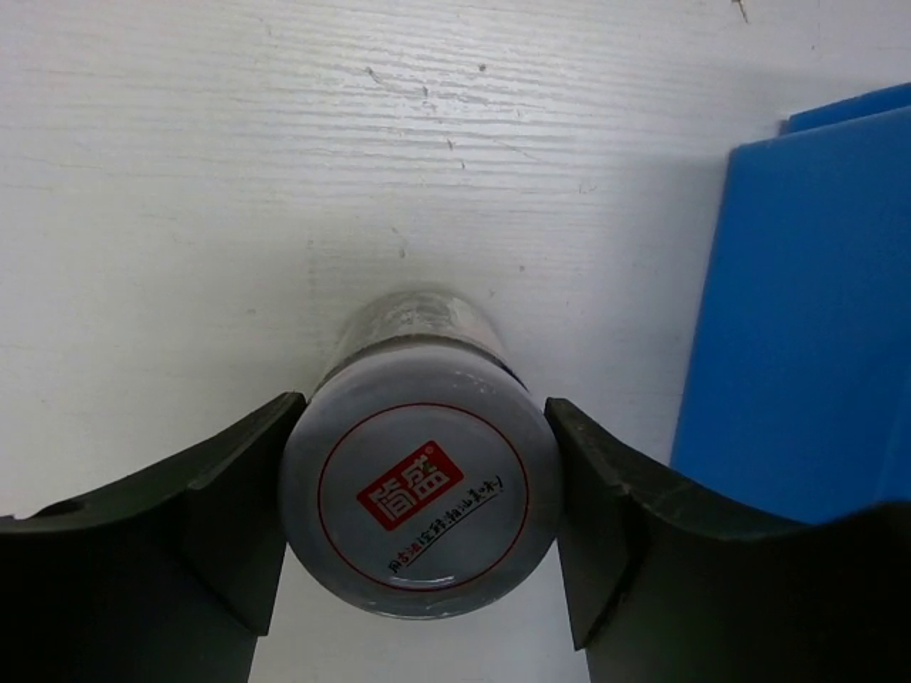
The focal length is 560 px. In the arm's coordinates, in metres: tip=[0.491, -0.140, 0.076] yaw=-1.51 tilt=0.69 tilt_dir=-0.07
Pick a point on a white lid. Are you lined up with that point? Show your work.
White lid: at (422, 487)
Where the gripper would land if lowered straight down: (424, 409)
Gap right in the image: about -0.003 m
Gap up in the image: about -0.005 m
Image right, in the arm's axes = (cos(yaw), sin(yaw)) = (cos(-1.51), sin(-1.51)) = (0.061, -0.998)
Image up, in the arm's axes = (-sin(yaw), cos(yaw)) = (0.998, 0.061)
Move = gap right * image right + gap up * image up = -0.003 * (0.061, -0.998) + (-0.005) * (0.998, 0.061) = (-0.005, 0.003) m
Target = tip + move = (0.491, -0.140) + (-0.005, 0.003) = (0.486, -0.137) m
Distance to move = sqrt((-0.005)^2 + 0.003^2) = 0.006 m
Lined up (within 0.02 m)? 0.006 < 0.02, so yes
